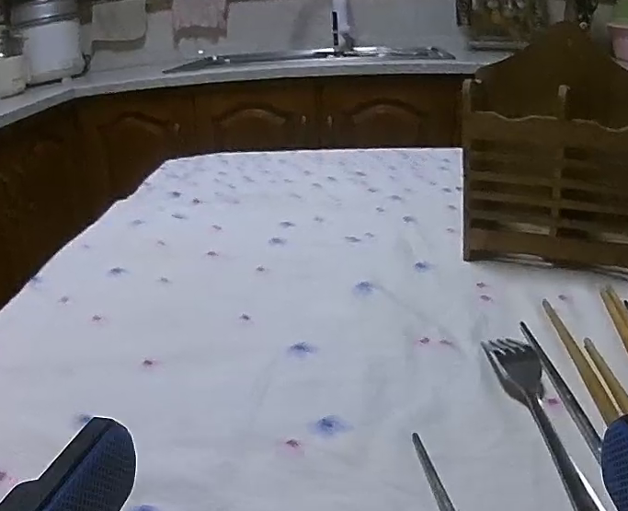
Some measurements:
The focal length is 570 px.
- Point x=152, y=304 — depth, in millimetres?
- 384 mm
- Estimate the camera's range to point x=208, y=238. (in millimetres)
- 492 mm
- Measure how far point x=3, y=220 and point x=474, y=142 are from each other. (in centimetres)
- 115.9 cm
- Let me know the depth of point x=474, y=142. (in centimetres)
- 38.8 cm
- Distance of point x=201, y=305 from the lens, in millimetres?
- 380 mm
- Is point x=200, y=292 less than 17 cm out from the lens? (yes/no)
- no
